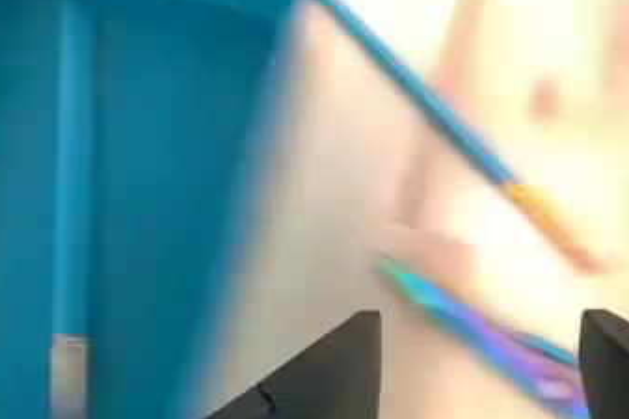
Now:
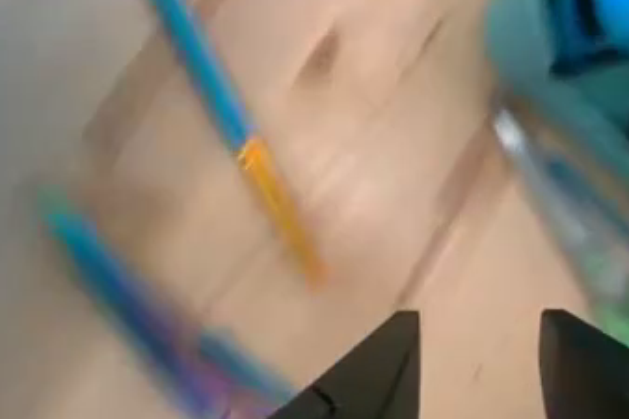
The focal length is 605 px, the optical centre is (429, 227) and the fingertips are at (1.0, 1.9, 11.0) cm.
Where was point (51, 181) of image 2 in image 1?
[381, 244]
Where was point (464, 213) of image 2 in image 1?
out of view
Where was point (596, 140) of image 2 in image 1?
out of view
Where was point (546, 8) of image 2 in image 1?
out of view
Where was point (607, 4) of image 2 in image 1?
out of view
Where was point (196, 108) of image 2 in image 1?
[463, 161]
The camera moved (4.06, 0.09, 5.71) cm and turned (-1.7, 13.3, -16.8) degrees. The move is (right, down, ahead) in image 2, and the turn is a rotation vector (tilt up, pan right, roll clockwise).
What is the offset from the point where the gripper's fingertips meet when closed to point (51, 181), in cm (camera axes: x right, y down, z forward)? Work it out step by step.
In image 1: (381, 244)
Lens distortion: small
With the camera's turn undone = (381, 244) rotated by (1.7, -13.3, 16.8) degrees = (236, 190)
Disparity in x = 236 - 51 = 185 px
Pixels from centre = 236 - 429 = -193 px
Depth = (focal length × move right - pixels from centre × move ahead) / disparity = (605 × 4.06 - (-193) × 5.71) / 185 = (2456.3 - (-1102.03)) / 185 = 3558.33 / 185 = 19.2 cm
Right of the camera = (x - centre x) × depth / focal length = (51 - 429) × 19.2 / 605 = -12.0 cm
Down from the camera = (y - centre y) × depth / focal length = (181 - 227) × 19.2 / 605 = -1.5 cm
Offset = (right, down, depth) - fingertips = (-12.0, -1.5, 19.2) - (1.0, 1.9, 11.0) = (-13.0, -3.4, 8.2) cm
Between the fingers? no
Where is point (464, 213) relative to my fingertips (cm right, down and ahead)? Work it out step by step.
In image 1: out of view, so can't triangulate
Estimated depth ≈ 22.9 cm
Right of the camera = (x - centre x) × depth / focal length = (464 - 429) × 22.9 / 605 = 1.3 cm
Down from the camera = (y - centre y) × depth / focal length = (213 - 227) × 22.9 / 605 = -0.5 cm
Offset = (right, down, depth) - fingertips = (1.3, -0.5, 22.9) - (1.0, 1.9, 11.0) = (0.3, -2.4, 11.9) cm
Between the fingers? no
